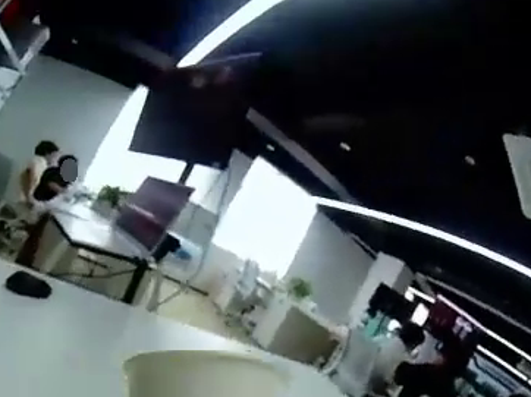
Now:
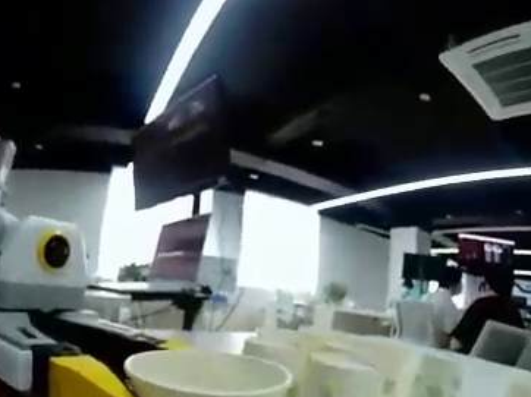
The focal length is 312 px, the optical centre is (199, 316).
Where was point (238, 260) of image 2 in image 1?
[220, 220]
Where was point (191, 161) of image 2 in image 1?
[197, 128]
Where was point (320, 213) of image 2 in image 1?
[319, 207]
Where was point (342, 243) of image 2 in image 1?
[327, 244]
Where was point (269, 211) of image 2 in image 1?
[271, 185]
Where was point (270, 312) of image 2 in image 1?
[231, 281]
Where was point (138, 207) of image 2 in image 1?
[132, 148]
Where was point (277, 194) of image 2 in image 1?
[286, 172]
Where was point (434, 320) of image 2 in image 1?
[377, 363]
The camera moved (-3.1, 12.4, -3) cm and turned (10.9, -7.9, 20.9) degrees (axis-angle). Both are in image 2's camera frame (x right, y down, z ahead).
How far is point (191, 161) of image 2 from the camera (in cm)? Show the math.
Match in image 1: (197, 128)
Lens distortion: too large to triangulate
Depth ≈ 89.1 cm
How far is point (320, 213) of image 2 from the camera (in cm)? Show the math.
Match in image 1: (319, 207)
Lens distortion: too large to triangulate
Depth ≈ 545.2 cm
